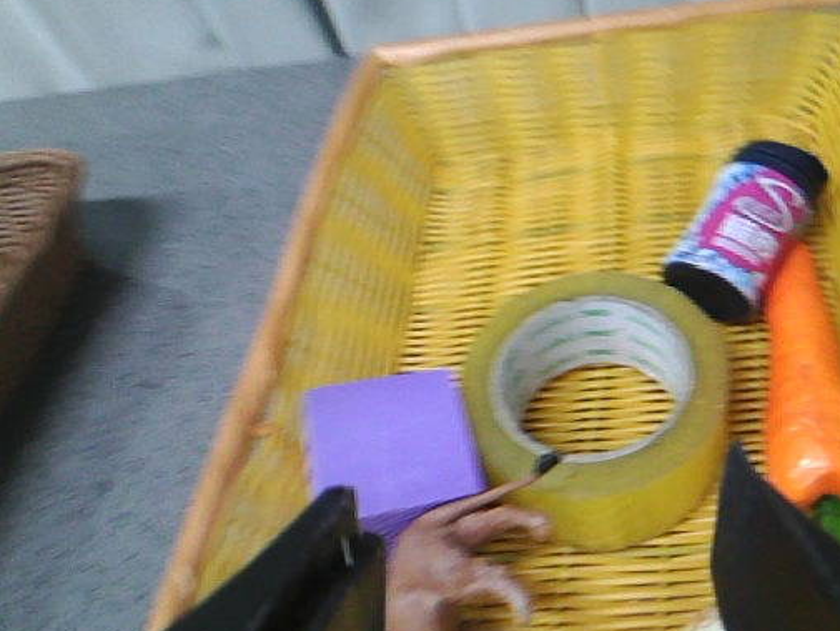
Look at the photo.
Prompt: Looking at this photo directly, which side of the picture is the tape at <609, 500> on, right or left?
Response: right

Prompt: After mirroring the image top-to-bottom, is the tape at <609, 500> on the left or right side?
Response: right

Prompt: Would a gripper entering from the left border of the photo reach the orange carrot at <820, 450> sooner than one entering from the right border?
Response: no

